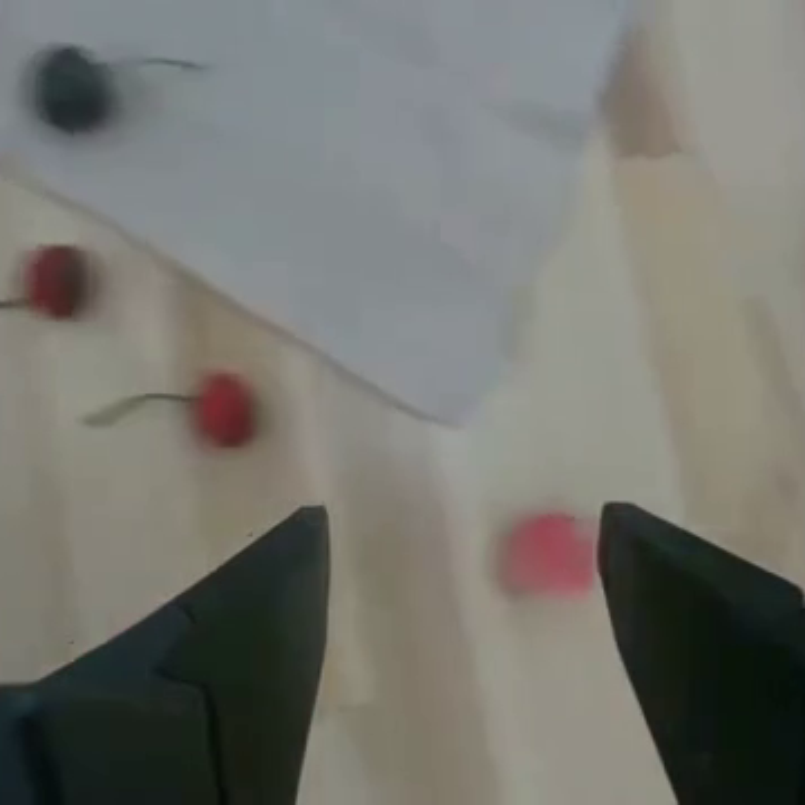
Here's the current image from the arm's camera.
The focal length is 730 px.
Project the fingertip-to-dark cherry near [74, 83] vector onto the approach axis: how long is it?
153mm.
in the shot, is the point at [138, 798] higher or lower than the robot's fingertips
In the shot, the point at [138, 798] appears lower than the robot's fingertips.
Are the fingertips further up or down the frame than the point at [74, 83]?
The fingertips are further down in the frame.
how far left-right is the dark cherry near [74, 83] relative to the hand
Roughly 113mm to the left for the dark cherry near [74, 83].
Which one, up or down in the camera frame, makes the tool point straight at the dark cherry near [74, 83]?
Up, in the camera frame.
